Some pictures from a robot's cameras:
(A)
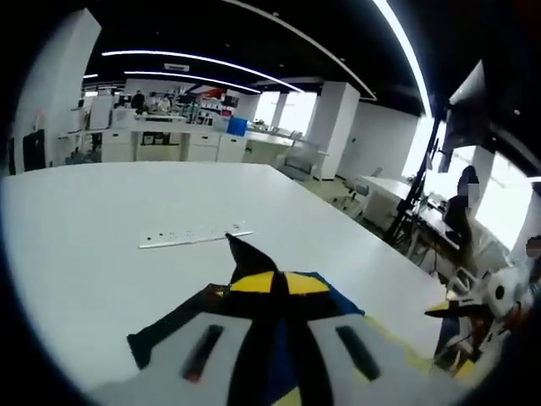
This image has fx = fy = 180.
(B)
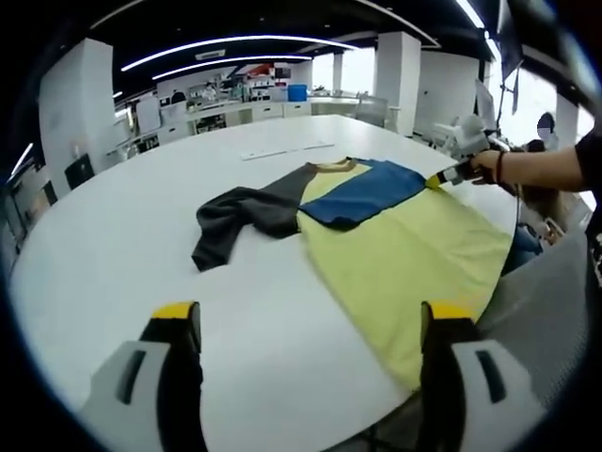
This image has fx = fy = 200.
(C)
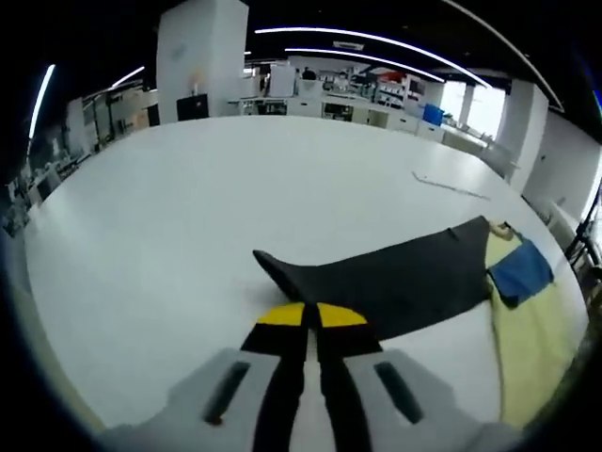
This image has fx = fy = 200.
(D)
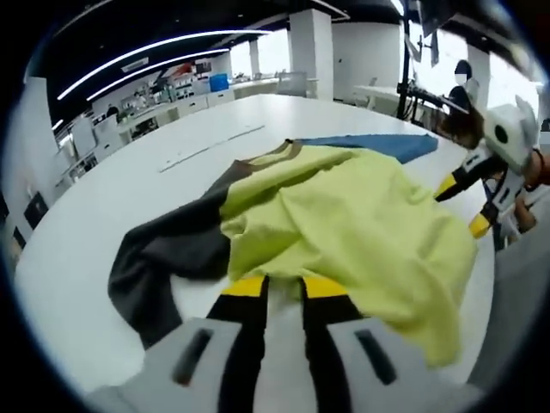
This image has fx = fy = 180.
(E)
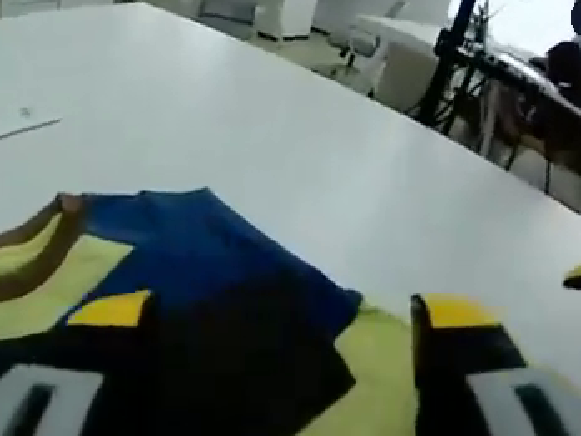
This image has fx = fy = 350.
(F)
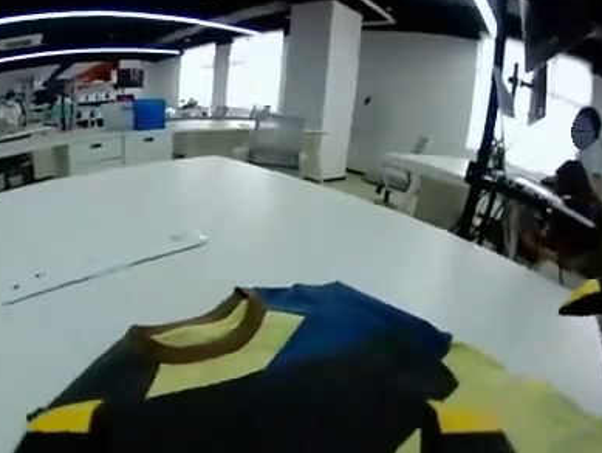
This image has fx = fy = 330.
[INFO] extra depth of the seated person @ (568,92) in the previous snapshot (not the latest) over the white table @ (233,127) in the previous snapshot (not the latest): 0.06 meters
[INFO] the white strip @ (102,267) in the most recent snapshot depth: 0.34 meters
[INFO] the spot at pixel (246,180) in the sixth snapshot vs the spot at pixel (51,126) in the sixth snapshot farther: the spot at pixel (51,126) in the sixth snapshot
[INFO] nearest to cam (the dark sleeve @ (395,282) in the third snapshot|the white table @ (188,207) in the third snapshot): the dark sleeve
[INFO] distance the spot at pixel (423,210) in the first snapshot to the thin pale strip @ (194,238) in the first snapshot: 0.85 meters
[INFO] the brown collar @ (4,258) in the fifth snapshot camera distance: 0.17 meters
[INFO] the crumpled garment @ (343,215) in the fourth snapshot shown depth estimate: 0.16 meters
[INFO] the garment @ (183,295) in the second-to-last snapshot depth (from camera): 0.20 meters
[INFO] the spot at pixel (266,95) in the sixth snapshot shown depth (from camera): 5.46 meters
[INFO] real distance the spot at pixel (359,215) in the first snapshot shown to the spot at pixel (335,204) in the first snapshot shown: 0.49 meters
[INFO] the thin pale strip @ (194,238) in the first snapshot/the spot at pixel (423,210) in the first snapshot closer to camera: the thin pale strip @ (194,238) in the first snapshot
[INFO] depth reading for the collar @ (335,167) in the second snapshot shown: 0.45 meters
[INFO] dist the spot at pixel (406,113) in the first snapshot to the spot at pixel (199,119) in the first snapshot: 5.92 meters
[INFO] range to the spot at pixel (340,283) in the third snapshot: 0.20 meters
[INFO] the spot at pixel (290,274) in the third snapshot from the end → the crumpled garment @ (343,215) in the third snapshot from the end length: 0.07 meters
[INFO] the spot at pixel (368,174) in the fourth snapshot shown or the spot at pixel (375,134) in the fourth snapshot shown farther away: the spot at pixel (375,134) in the fourth snapshot shown
